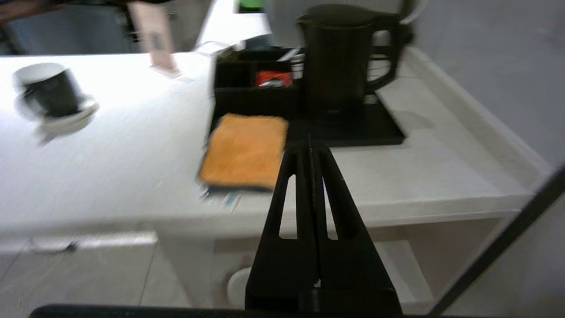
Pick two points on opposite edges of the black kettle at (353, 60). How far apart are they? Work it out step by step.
Real size ≈ 17.1 cm
Edge pixels: (304, 64), (399, 57)
Size in pixels = sqrt((399 - 304)^2 + (64 - 57)^2) = 95 px
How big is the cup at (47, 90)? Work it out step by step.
Real size ≈ 9.8 cm
Edge pixels: (39, 63), (56, 117)
Size in pixels = sqrt((56 - 39)^2 + (117 - 63)^2) = 57 px
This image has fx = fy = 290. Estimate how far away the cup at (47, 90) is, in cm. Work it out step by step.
Depth = focal length * real size / size in pixels = 290 * 9.8 / 57 = 49.9 cm
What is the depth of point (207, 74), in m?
0.694
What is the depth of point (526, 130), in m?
0.451
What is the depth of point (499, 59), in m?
0.501
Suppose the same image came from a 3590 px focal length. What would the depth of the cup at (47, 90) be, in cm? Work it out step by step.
Depth = focal length * real size / size in pixels = 3590 * 9.8 / 57 = 617.2 cm
